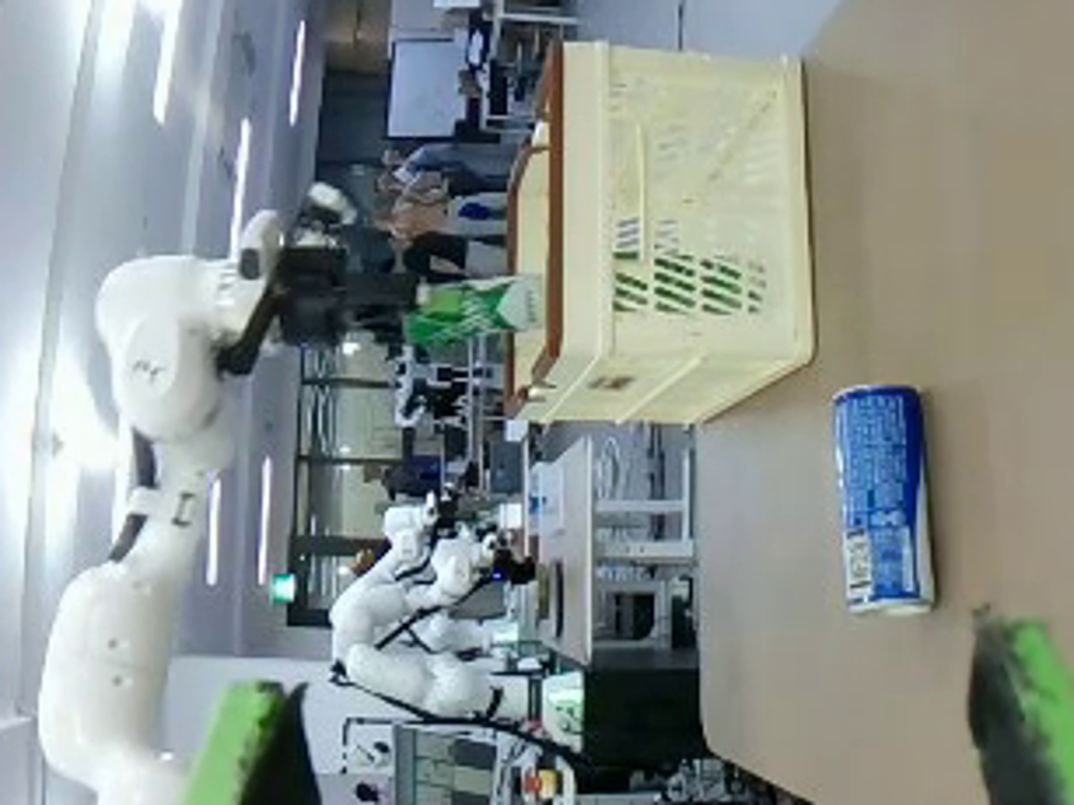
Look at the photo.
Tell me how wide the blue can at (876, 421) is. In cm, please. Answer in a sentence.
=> The estimated width of the blue can at (876, 421) is 5.1 cm.
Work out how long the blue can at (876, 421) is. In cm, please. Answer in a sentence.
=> The object referred to as the blue can at (876, 421) is roughly 13.3 cm long.
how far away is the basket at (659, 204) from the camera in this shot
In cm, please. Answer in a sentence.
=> In this image, the depth of the basket at (659, 204) is roughly 95.1 cm.
